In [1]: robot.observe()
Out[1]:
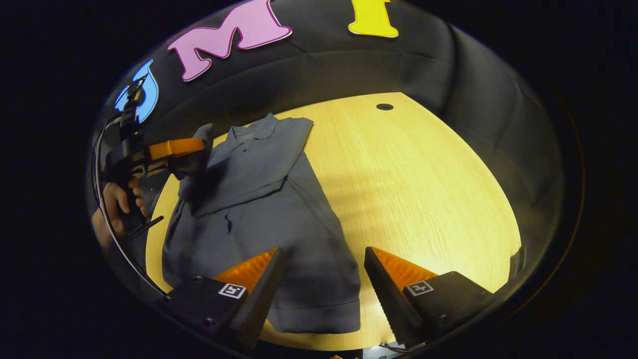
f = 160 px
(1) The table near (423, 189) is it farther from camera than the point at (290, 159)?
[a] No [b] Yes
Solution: [a]
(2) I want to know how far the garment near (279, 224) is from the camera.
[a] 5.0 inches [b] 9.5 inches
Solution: [b]
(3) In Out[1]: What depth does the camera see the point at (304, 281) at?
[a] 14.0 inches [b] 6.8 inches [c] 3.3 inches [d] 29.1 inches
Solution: [b]
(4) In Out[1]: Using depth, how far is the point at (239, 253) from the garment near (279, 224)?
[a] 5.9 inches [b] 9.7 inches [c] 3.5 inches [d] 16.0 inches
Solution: [c]
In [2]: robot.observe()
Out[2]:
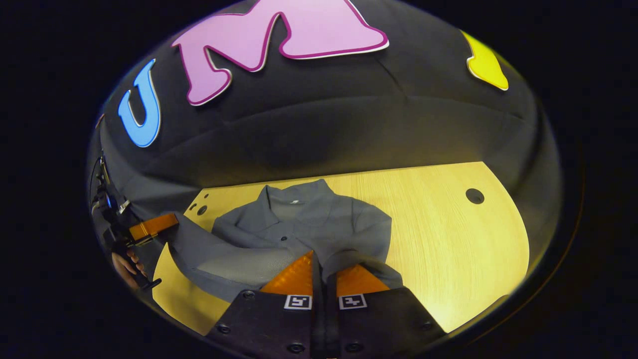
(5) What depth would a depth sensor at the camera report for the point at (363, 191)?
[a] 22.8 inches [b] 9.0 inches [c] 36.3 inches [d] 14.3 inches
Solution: [d]
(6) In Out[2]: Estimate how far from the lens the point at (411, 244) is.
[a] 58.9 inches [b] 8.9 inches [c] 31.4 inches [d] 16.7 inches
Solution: [b]
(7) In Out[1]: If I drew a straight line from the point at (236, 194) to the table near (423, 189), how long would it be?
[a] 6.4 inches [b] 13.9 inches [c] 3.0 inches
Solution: [b]
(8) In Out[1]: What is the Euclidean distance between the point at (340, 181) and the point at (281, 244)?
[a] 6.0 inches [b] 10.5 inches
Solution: [a]
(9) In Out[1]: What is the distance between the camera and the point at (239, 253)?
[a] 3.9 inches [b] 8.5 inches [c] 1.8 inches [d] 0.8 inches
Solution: [b]
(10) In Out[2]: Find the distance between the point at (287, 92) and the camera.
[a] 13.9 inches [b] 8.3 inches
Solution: [b]
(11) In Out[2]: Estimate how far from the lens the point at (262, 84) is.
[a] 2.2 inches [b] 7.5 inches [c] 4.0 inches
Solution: [b]
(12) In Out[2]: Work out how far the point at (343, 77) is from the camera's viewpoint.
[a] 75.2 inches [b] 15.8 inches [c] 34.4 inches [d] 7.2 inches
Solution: [d]
